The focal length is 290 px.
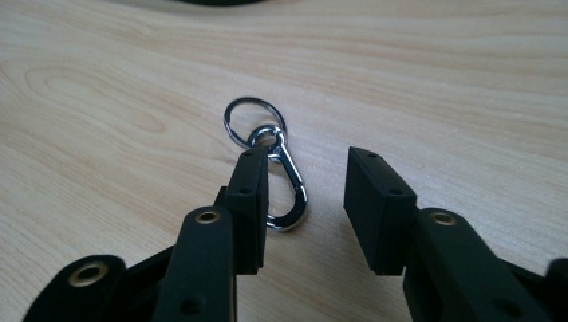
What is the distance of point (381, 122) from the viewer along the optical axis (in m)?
0.13

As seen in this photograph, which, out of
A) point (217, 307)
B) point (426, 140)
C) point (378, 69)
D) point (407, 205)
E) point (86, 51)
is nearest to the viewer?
point (217, 307)

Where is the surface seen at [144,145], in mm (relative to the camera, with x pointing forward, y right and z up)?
(149, -71, 8)

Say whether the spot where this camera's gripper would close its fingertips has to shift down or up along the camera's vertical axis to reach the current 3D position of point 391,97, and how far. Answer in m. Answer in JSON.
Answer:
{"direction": "up", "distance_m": 0.037}

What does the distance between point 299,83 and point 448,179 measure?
0.08 metres

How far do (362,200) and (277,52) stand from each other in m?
0.11

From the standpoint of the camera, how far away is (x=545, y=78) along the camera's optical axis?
13.2 cm

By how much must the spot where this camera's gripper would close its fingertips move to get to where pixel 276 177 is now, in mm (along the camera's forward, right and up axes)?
(16, -12, -1)

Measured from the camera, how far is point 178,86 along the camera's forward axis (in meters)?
0.17

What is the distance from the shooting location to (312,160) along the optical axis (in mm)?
130

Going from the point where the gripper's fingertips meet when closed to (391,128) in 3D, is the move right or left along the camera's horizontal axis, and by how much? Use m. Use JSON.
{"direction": "right", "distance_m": 0.040}

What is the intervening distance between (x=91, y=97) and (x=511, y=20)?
0.24 m

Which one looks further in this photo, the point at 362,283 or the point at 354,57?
the point at 354,57

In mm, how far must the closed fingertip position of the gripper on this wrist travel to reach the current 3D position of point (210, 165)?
50

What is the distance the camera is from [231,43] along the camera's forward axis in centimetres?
17.6

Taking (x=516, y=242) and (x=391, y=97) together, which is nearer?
(x=516, y=242)

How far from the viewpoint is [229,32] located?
0.594 feet

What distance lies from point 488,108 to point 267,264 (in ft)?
0.39

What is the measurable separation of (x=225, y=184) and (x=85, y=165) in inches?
3.09

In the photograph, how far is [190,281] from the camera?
0.167 feet

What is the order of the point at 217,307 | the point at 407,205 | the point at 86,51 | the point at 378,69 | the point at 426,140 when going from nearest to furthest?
the point at 217,307, the point at 407,205, the point at 426,140, the point at 378,69, the point at 86,51

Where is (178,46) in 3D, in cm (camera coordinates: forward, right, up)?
(18.3, -6.6, 7.2)

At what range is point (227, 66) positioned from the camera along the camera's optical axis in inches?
6.58

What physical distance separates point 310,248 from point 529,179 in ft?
0.29

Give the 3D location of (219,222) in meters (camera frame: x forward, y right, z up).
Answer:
(0.067, -0.015, -0.014)

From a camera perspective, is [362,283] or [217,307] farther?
[362,283]

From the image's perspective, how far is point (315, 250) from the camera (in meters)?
0.11
